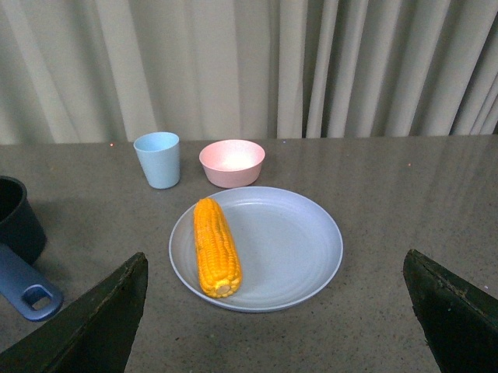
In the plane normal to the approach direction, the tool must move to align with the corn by 0.042 m to the left and 0.170 m down.
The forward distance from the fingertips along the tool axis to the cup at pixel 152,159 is 0.384 m.
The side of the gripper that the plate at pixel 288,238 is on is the right.
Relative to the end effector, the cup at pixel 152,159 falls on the left.
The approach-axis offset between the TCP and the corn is 0.177 m.
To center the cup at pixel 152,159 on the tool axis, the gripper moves 0.166 m to the left and 0.139 m down.
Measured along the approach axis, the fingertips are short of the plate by 0.261 m.
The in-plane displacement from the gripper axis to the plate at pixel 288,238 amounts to 0.045 m to the right and 0.203 m down.
